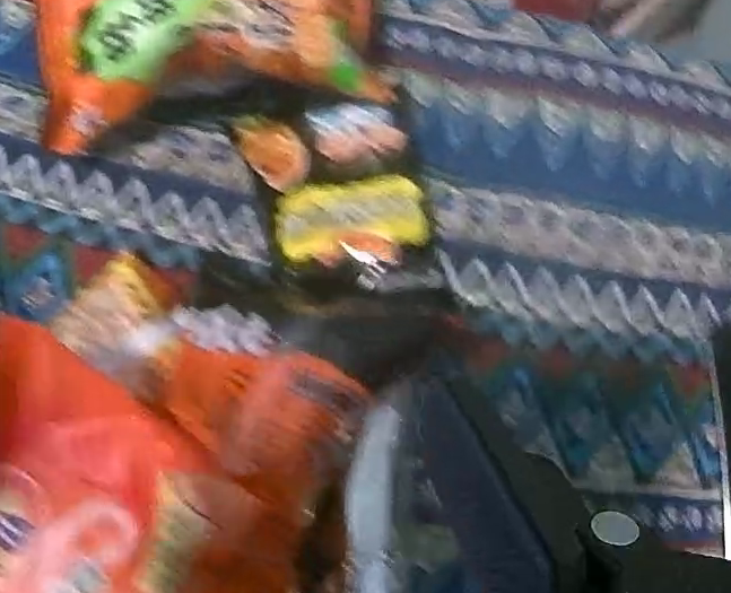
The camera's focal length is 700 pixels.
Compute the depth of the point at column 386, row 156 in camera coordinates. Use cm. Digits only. 29.1
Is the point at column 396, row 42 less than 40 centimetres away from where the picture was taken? yes
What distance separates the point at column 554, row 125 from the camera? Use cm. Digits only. 33.0
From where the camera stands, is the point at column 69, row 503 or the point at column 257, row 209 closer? point at column 69, row 503
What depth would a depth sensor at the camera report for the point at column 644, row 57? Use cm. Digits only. 33.5
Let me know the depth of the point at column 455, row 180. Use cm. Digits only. 32.8
